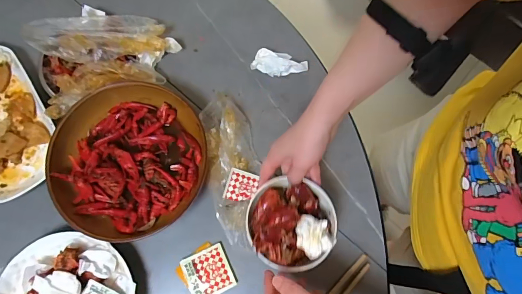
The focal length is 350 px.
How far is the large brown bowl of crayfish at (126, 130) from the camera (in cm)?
53.5
